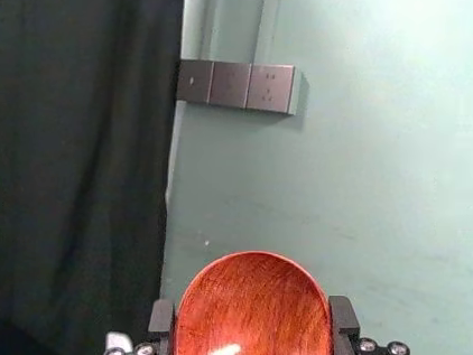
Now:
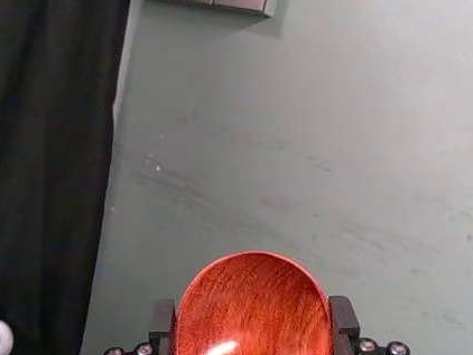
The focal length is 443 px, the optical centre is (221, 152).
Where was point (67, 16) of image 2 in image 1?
[127, 123]
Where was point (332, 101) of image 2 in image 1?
[349, 181]
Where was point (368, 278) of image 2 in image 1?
[396, 330]
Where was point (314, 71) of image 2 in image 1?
[332, 157]
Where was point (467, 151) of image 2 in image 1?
[465, 218]
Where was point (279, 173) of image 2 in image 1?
[311, 242]
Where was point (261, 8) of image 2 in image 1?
[286, 109]
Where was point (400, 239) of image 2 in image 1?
[419, 294]
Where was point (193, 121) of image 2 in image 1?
[234, 202]
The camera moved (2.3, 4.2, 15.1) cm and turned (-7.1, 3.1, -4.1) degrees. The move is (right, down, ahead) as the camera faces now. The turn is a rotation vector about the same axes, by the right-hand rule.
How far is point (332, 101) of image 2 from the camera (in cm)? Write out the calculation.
Match in image 1: (349, 181)
Lens distortion: small
With the camera's turn undone = (349, 181) rotated by (7.1, -3.1, 4.1) degrees = (323, 134)
Parallax in y = 134 - 101 = 33 px
Pixels from centre = 134 - 152 = -18 px
Depth = (focal length * move down - pixels from centre * move ahead) / parallax = (443 * 4.2 - (-18) * 15.1) / 33 = (1860.6 - (-271.8)) / 33 = 2132.4 / 33 = 64.6 cm
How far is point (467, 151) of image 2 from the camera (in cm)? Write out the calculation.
Match in image 1: (465, 218)
Lens distortion: small
With the camera's turn undone = (465, 218) rotated by (7.1, -3.1, 4.1) degrees = (429, 177)
Parallax in x = 429 - 467 = -38 px
Pixels from centre = 429 - 221 = 208 px
Depth = (focal length * move right - pixels from centre * move ahead) / parallax = (443 * 2.3 - 208 * 15.1) / (-38) = (1018.9 - 3140.8) / (-38) = -2121.9 / (-38) = 55.8 cm
